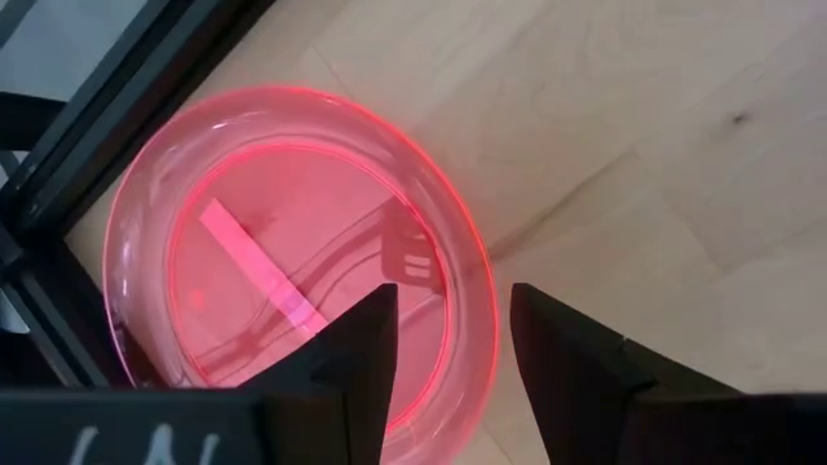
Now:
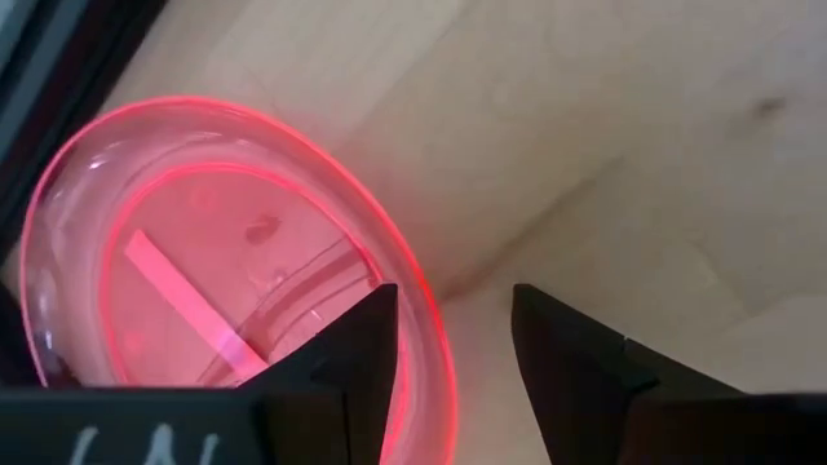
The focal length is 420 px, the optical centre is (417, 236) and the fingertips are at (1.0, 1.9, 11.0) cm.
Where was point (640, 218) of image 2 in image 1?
[644, 200]
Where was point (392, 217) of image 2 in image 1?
[450, 189]
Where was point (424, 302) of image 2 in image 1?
[477, 258]
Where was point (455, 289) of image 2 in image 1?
[498, 252]
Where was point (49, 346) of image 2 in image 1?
[124, 293]
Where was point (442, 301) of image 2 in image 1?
[487, 261]
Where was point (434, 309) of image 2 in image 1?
[487, 263]
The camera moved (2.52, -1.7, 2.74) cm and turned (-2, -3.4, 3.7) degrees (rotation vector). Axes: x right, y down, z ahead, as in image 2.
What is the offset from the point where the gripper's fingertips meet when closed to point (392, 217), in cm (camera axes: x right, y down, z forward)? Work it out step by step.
Match in image 1: (450, 189)
Lens distortion: small
Corrected for the turn = (450, 189) rotated by (2, 3.4, -3.7) degrees = (472, 171)
Parallax in x = 472 - 392 = 80 px
Pixels from centre = 472 - 417 = 55 px
Depth = (focal length * move right - pixels from centre * move ahead) / parallax = (420 * 2.52 - 55 * 2.74) / 80 = (1058.4 - 150.7) / 80 = 907.7 / 80 = 11.3 cm
Right of the camera = (x - centre x) * depth / focal length = (392 - 417) * 11.3 / 420 = -0.7 cm
Down from the camera = (y - centre y) * depth / focal length = (217 - 236) * 11.3 / 420 = -0.5 cm
Offset = (right, down, depth) - fingertips = (-0.7, -0.5, 11.3) - (1.0, 1.9, 11.0) = (-1.7, -2.4, 0.3) cm
Between the fingers? no
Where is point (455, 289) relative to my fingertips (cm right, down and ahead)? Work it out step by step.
Match in image 1: (498, 252)
Lens distortion: small
Corrected for the turn = (498, 252) rotated by (2, 3.4, -3.7) degrees = (525, 231)
Parallax in x = 525 - 455 = 70 px
Pixels from centre = 525 - 417 = 108 px
Depth = (focal length * move right - pixels from centre * move ahead) / parallax = (420 * 2.52 - 108 * 2.74) / 70 = (1058.4 - 295.92) / 70 = 762.48 / 70 = 10.9 cm
Right of the camera = (x - centre x) * depth / focal length = (455 - 417) * 10.9 / 420 = 1.0 cm
Down from the camera = (y - centre y) * depth / focal length = (289 - 236) * 10.9 / 420 = 1.4 cm
Offset = (right, down, depth) - fingertips = (1.0, 1.4, 10.9) - (1.0, 1.9, 11.0) = (0.0, -0.5, -0.1) cm
Between the fingers? yes
